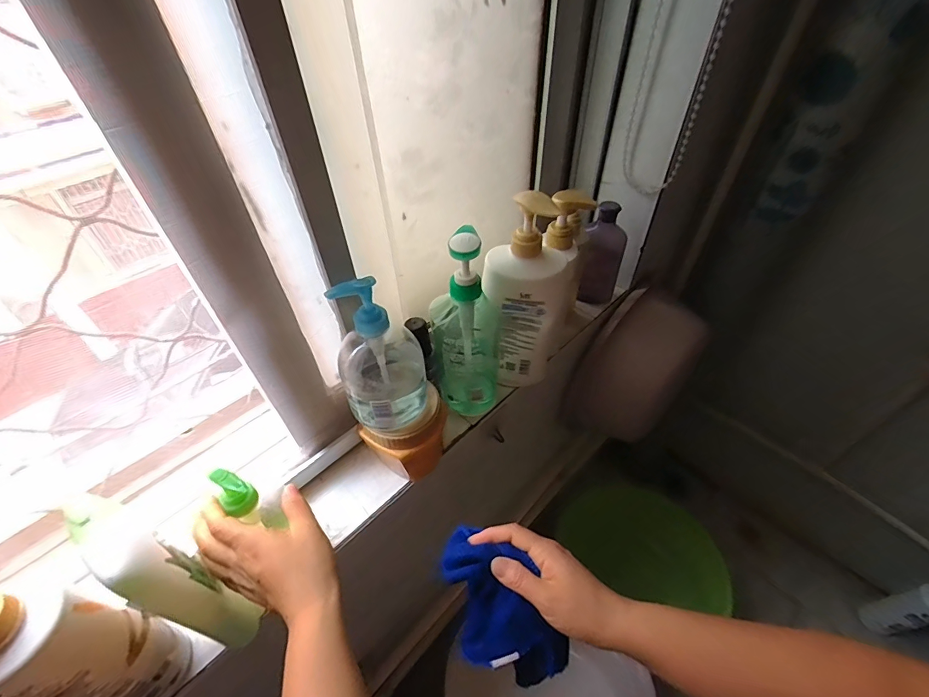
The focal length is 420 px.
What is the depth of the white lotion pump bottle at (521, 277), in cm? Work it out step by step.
Opposite edges: (527, 191), (527, 385)
Actual size ≈ 24.7 cm
Size in the image = 385 - 191 = 194 px
Depth = focal length · actual size / size in the image = 420 · 24.7 / 194 = 53.5 cm
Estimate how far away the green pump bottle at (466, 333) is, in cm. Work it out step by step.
Opposite edges: (455, 231), (471, 417)
Actual size ≈ 23.2 cm
Size in the image = √((471 - 455)² + (417 - 231)²) = 187 px
Depth = focal length · actual size / size in the image = 420 · 23.2 / 187 = 52.1 cm
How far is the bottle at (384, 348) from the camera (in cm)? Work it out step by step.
Opposite edges: (350, 280), (403, 436)
Actual size ≈ 16.5 cm
Size in the image = √((403 - 350)² + (436 - 280)²) = 165 px
Depth = focal length · actual size / size in the image = 420 · 16.5 / 165 = 42.0 cm
